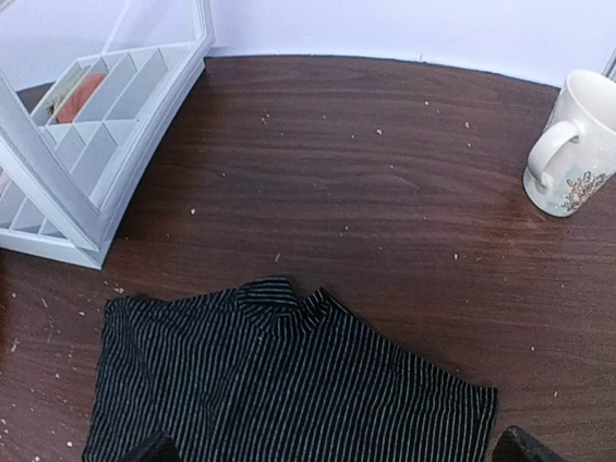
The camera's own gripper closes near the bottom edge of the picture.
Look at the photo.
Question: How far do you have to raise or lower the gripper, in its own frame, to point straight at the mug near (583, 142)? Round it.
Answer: The gripper should go 8 cm up.

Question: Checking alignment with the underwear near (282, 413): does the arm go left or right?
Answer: Left, judging by the image.

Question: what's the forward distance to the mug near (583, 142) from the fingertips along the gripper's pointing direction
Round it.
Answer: I'd say 21 cm.

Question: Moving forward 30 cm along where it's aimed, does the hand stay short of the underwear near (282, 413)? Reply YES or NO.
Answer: NO

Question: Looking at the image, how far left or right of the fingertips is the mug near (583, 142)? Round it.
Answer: It comes to 21 cm to the right.

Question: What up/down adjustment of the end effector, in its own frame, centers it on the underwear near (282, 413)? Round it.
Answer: Move the gripper 13 cm down.

